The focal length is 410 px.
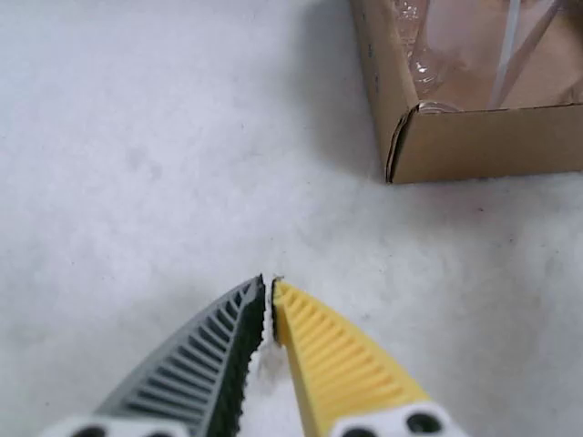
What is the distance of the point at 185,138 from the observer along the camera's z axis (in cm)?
21.4

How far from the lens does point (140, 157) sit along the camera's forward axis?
0.685 feet

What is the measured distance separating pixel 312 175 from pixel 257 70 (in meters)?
0.08

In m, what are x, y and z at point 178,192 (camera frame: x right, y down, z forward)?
(-0.055, -0.013, 0.198)

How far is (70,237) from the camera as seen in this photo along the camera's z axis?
188mm

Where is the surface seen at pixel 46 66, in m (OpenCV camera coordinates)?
(-0.145, -0.090, 0.242)

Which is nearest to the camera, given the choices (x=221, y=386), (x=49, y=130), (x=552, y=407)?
(x=221, y=386)

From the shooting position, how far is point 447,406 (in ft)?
0.50

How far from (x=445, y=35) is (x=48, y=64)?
0.23m

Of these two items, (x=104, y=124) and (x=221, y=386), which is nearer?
(x=221, y=386)

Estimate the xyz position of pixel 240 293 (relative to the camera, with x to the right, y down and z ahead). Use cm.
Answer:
(-1.6, 2.2, 12.1)

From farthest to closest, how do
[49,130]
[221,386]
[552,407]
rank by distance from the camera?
[49,130] > [552,407] > [221,386]

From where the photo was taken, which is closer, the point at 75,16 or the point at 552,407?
the point at 552,407

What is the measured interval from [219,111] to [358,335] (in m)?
0.16

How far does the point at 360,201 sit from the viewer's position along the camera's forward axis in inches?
7.67

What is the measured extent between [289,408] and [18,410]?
0.332 feet

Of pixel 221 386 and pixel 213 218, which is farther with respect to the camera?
pixel 213 218

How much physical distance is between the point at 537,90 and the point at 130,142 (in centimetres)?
21.8

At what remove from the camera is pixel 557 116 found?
156mm

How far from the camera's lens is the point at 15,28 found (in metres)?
0.26

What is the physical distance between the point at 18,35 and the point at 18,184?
0.388ft

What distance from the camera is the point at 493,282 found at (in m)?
0.17

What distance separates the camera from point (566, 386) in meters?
0.16
